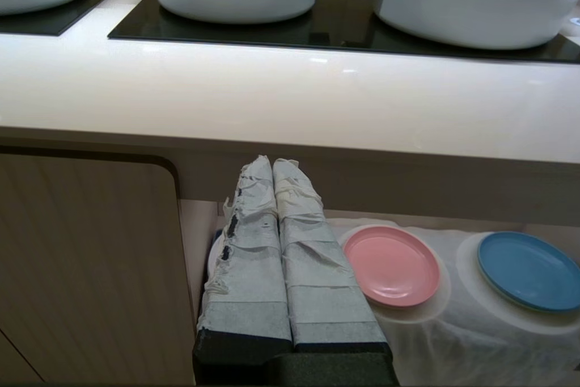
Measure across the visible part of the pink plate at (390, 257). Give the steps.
True size ≈ 19.4 cm
Opposite edges: (377, 226), (411, 306)
Apparent size = √((411 − 377)² + (306 − 226)²) = 87 px
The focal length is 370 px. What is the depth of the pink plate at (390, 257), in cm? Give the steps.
Depth = focal length × true size / apparent size = 370 × 19.4 / 87 = 82.5 cm
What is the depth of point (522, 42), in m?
0.601
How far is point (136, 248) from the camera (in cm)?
54.8
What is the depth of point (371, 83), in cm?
53.0
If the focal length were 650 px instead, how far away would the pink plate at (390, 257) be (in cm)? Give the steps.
Depth = focal length × true size / apparent size = 650 × 19.4 / 87 = 144.9 cm
